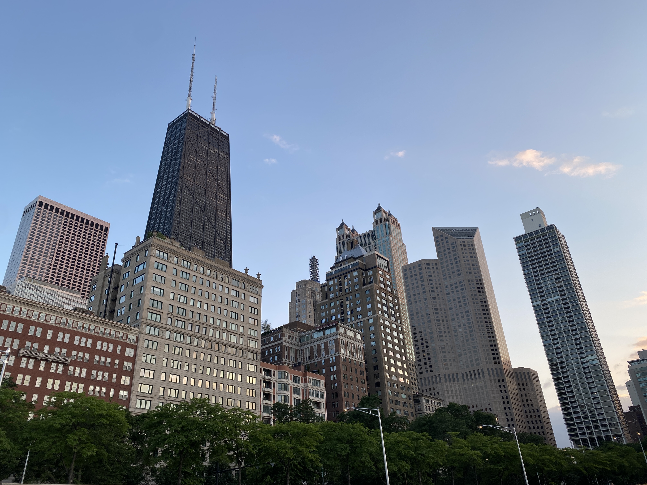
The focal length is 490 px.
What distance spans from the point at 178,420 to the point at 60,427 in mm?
12766

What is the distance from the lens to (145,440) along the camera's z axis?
74.0m

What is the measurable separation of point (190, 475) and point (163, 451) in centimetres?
575

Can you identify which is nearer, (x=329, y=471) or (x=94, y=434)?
(x=94, y=434)

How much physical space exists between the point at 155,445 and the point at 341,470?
2937 cm

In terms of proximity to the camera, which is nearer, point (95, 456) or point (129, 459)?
point (95, 456)

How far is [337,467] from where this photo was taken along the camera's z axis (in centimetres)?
7025

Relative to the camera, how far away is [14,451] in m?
53.2

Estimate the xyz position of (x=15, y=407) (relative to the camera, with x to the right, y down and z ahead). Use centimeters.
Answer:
(-4010, 2145, 6400)

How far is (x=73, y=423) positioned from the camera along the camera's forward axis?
5556 cm

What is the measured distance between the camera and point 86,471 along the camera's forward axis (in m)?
65.2

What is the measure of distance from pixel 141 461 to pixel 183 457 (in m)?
22.6

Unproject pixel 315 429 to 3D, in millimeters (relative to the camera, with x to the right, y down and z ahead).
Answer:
(-1135, 25689, 67562)

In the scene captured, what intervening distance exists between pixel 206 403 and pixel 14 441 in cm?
2216

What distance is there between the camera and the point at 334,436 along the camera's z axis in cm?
7275

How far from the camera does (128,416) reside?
254ft

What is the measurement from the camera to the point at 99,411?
184 feet

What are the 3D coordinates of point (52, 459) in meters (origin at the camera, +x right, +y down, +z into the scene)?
(-32.61, 26.13, 59.12)

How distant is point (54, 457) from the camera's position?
57.6m

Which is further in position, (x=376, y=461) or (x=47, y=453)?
(x=376, y=461)

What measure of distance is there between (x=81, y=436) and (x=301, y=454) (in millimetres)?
26755
